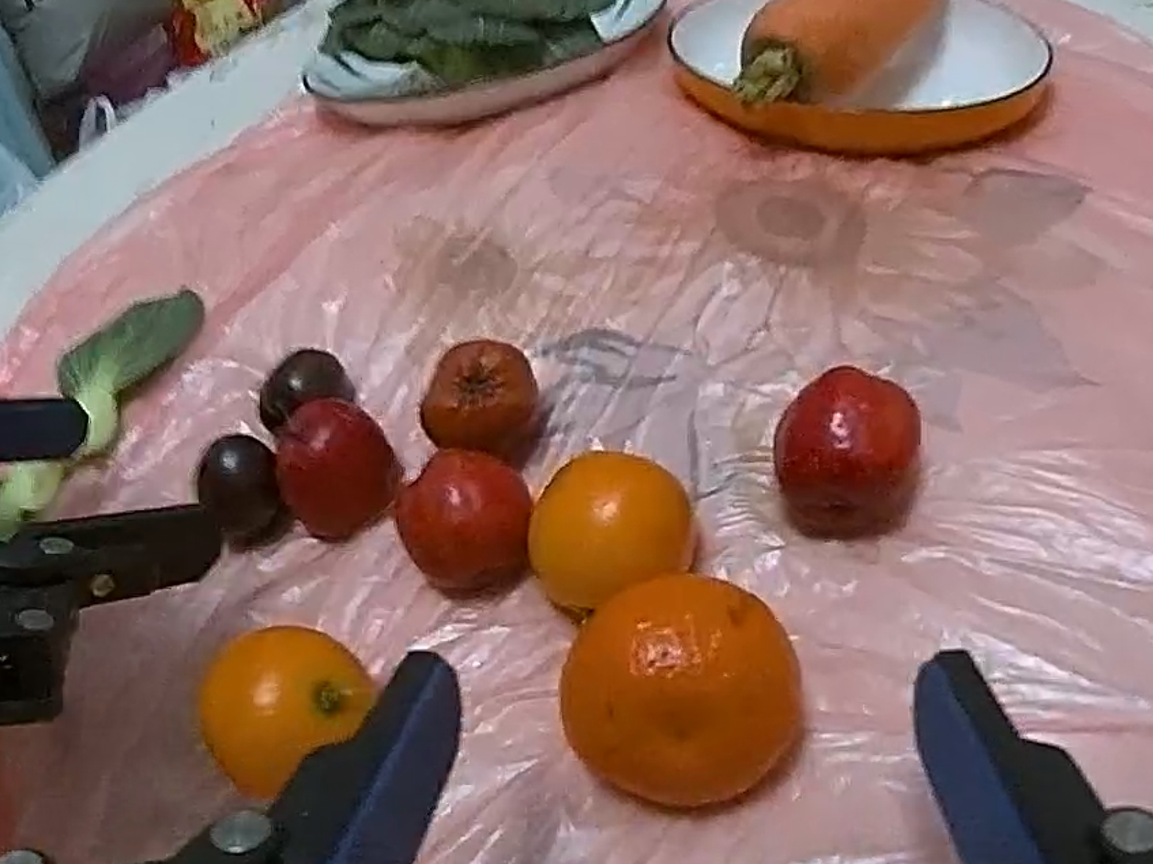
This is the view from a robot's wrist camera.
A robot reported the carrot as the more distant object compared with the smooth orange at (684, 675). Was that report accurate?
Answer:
yes
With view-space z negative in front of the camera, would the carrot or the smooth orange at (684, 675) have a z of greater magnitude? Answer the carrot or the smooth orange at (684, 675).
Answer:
the carrot
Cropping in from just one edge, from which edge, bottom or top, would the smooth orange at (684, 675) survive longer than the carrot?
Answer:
top
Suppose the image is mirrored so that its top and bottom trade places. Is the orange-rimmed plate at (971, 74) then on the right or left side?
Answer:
right
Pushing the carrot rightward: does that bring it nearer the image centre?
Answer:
no
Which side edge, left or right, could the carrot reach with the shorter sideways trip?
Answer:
right
